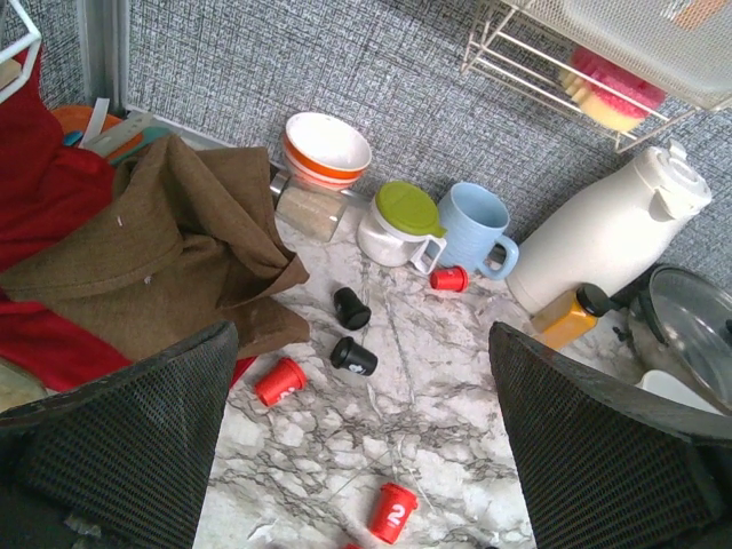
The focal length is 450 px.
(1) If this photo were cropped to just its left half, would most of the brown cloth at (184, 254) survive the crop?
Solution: Yes.
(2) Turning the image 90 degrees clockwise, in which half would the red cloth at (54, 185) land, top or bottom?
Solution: Top.
